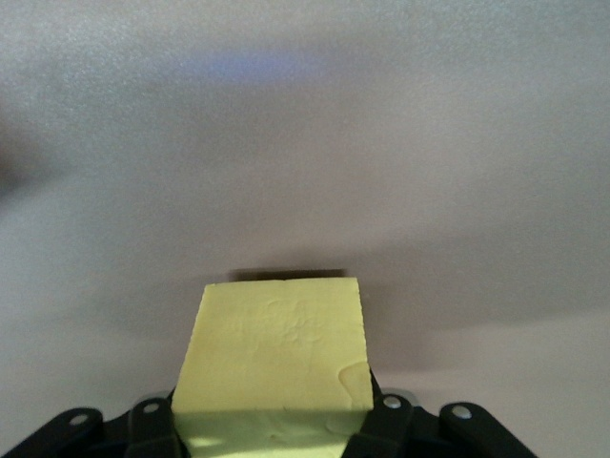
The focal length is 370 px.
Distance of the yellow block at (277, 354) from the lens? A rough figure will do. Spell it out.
twelve centimetres

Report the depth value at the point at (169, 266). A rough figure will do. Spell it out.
seventeen centimetres

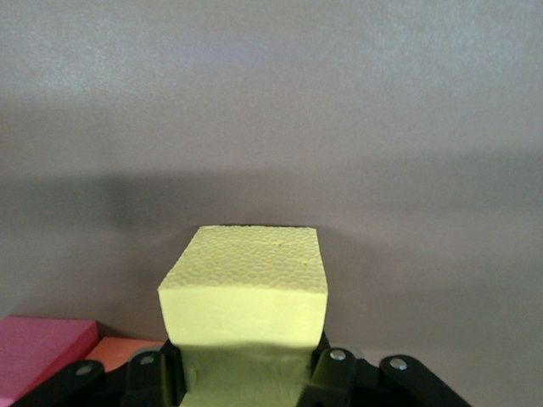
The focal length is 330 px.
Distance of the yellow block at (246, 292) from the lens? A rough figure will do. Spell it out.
eleven centimetres

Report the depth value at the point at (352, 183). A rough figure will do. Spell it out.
seventeen centimetres

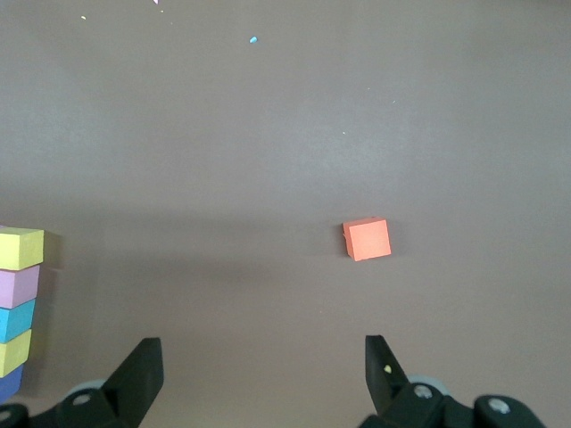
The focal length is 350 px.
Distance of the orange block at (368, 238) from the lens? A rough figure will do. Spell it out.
fifty-six centimetres

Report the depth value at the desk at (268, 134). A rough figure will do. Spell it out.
sixty centimetres

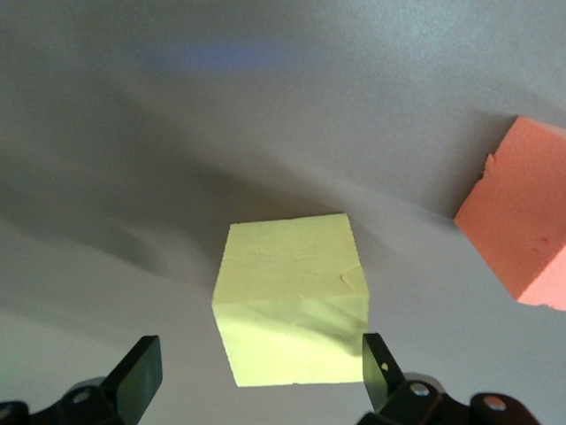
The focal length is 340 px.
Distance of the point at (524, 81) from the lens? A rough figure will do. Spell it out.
fourteen centimetres

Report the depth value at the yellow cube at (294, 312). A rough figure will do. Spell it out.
thirteen centimetres

